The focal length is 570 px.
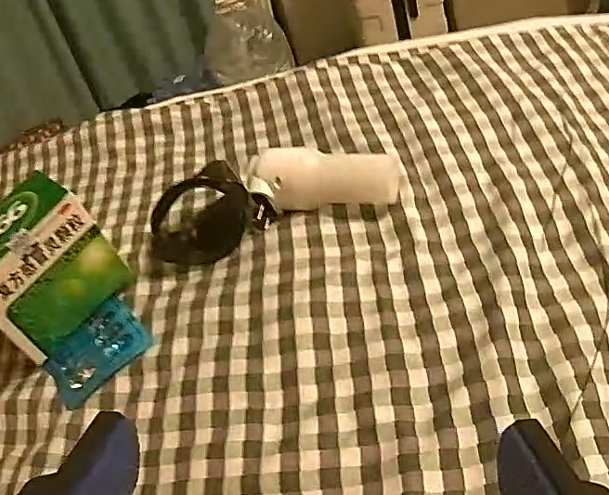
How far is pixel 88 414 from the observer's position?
309 mm

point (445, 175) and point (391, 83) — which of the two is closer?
point (445, 175)

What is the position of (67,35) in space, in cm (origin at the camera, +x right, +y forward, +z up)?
(-92.2, 198.2, 82.6)

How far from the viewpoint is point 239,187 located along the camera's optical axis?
367 millimetres

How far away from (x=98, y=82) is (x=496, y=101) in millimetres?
2044

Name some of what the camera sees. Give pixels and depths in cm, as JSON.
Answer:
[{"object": "green box", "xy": [37, 260], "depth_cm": 32.0}, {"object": "black strap", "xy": [195, 223], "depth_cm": 39.7}, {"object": "blue blister pack", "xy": [97, 348], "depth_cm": 34.0}, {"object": "white bottle", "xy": [330, 181], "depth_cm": 36.9}]

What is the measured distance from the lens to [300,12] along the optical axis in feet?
6.503

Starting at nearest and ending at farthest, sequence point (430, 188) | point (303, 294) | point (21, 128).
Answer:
point (303, 294) → point (430, 188) → point (21, 128)

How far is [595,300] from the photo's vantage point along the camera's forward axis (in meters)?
0.279

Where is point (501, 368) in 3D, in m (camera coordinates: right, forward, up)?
(0.096, 0.264, -0.059)

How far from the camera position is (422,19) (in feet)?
5.326

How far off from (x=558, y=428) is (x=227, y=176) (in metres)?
0.252

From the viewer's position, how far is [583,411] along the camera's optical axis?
229mm

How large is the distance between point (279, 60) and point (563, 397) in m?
1.499

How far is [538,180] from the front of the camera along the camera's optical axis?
353mm

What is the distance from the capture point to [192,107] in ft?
1.666

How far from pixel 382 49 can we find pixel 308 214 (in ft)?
0.762

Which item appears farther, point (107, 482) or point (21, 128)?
point (21, 128)
